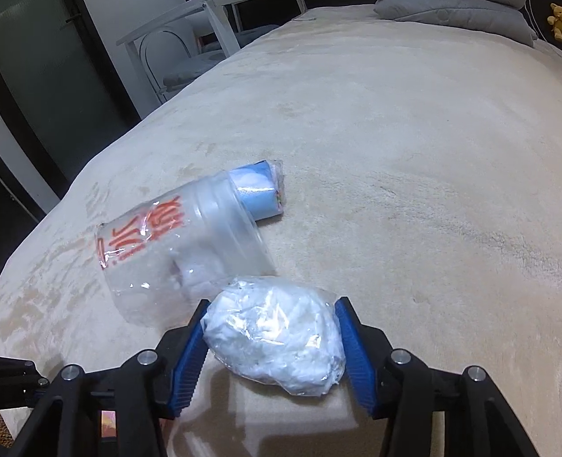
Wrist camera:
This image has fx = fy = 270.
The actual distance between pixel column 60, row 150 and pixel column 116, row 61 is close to 62 cm.
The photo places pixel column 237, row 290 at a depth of 11 cm.
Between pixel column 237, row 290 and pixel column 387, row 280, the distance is 8 cm.
